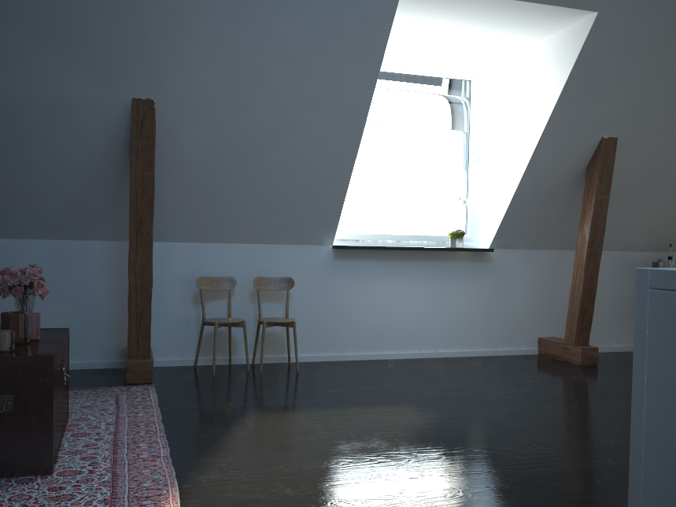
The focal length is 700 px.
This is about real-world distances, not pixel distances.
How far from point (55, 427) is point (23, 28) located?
2.39m

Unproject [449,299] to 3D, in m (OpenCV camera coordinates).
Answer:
(0.97, 0.40, 6.05)

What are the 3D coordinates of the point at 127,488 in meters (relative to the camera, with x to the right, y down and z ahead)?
(-0.81, 0.90, 2.68)

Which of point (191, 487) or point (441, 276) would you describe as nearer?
point (191, 487)

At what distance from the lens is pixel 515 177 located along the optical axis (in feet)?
18.8

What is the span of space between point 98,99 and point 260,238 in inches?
64.3

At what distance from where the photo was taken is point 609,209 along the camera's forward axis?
614cm

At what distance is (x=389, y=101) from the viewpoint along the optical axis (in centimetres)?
1182

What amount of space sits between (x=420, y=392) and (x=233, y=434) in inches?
60.1

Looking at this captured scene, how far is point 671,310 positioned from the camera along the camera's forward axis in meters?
1.58

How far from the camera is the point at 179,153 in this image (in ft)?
15.8

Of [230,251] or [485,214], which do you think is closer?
[230,251]

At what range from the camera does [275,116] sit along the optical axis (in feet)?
15.7

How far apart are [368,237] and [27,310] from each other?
10.4 feet

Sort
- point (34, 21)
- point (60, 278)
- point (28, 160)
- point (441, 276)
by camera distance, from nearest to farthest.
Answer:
point (34, 21) < point (28, 160) < point (60, 278) < point (441, 276)

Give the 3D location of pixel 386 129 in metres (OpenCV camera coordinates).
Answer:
(1.56, -3.96, 22.40)

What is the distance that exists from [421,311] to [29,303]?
3392mm

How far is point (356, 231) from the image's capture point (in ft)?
19.7

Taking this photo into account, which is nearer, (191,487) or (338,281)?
(191,487)

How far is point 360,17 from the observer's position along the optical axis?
445 cm

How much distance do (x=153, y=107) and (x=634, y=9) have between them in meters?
3.34

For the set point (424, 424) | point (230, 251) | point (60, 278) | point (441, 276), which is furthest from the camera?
point (441, 276)

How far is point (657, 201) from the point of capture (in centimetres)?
621
